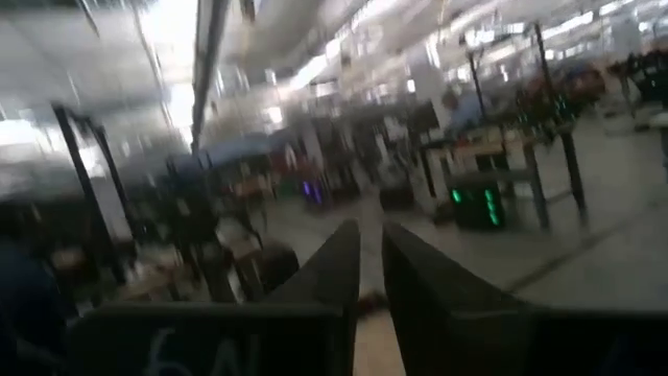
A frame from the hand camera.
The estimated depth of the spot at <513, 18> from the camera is 4.11m.
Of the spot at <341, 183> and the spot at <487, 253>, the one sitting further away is the spot at <341, 183>.
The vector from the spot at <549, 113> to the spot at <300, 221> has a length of 3.53m.
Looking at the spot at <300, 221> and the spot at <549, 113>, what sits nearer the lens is the spot at <549, 113>.
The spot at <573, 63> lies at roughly 3.99m from the camera.
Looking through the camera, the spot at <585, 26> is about 3.90m away.
